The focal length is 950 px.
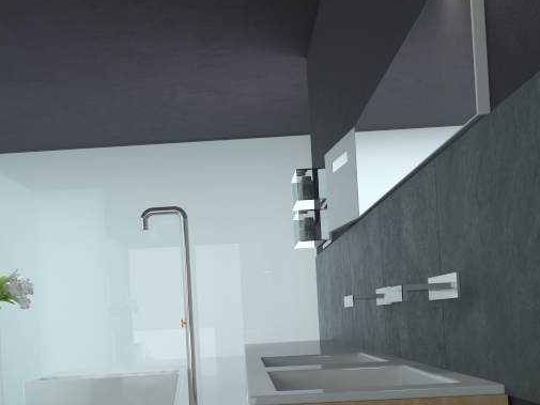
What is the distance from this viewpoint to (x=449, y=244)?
11.0ft

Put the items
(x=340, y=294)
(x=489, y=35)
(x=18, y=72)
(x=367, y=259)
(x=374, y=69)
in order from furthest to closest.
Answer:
1. (x=18, y=72)
2. (x=340, y=294)
3. (x=367, y=259)
4. (x=374, y=69)
5. (x=489, y=35)

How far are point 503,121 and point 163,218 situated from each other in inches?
417

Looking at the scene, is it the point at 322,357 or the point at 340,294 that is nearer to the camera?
the point at 322,357

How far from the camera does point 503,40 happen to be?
2.71 meters

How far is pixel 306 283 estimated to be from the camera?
1299 centimetres

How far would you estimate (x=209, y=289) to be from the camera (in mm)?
12942

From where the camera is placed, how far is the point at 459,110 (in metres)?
3.07

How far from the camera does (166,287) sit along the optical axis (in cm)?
1292

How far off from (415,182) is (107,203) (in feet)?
31.3

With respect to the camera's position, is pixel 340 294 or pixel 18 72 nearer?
pixel 340 294

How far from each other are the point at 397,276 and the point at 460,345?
1.24m

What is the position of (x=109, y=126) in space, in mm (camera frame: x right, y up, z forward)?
(-2004, 945, 11889)

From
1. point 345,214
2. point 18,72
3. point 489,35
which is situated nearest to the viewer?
point 489,35

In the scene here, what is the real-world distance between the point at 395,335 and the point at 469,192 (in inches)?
66.2

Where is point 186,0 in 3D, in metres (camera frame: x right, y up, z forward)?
(-0.65, 1.55, 7.51)

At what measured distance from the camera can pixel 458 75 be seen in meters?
3.07

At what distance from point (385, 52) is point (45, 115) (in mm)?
7112

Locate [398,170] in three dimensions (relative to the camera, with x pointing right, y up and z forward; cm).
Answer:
(56, 13, 422)

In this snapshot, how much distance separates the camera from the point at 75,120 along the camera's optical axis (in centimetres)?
1139

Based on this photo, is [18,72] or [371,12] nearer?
[371,12]

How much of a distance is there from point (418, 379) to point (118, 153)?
1005cm

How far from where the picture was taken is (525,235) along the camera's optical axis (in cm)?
248
